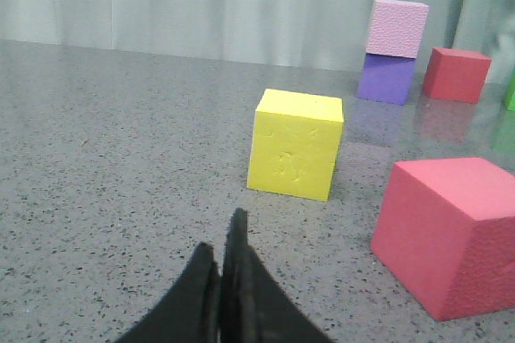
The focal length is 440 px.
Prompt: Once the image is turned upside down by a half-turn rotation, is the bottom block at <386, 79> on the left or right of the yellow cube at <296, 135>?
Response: left

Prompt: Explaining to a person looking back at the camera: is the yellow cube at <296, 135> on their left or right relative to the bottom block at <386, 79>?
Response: right

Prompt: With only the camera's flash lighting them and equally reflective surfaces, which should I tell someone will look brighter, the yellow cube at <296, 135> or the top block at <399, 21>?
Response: the yellow cube

